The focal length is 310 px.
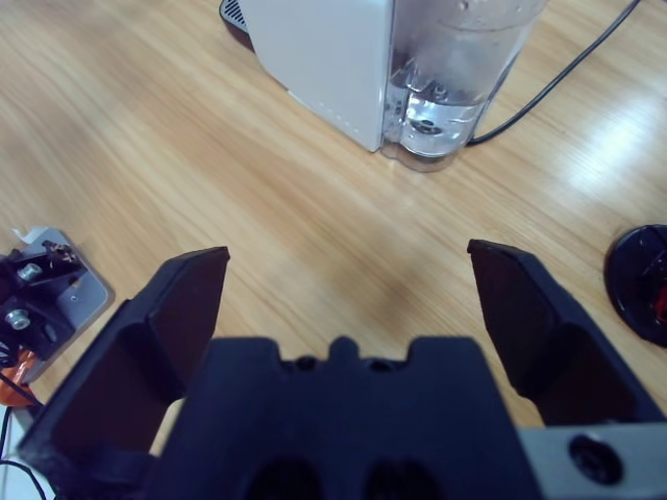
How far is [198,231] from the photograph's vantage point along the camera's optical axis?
11.90 inches

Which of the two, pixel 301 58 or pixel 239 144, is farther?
pixel 239 144

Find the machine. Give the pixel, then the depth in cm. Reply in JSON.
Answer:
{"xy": [334, 51], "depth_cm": 23.7}

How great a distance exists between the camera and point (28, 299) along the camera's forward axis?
0.836ft

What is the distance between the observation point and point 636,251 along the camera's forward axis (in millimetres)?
264

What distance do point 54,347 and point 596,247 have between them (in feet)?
1.615

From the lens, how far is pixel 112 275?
0.294m

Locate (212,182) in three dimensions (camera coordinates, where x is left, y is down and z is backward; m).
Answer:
(0.133, -0.084, -0.317)

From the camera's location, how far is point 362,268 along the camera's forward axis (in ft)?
0.929

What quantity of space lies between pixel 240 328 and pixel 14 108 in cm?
41.4

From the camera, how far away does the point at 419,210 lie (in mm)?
296

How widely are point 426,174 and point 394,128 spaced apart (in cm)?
5.8

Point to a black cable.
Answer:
(552, 84)

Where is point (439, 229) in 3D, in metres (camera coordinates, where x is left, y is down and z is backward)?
(-0.091, -0.032, -0.290)

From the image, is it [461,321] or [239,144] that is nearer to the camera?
[461,321]

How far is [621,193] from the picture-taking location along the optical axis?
290mm

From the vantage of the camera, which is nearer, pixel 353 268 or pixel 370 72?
pixel 370 72

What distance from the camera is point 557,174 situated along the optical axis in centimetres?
29.9

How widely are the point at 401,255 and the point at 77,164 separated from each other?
1.187 ft
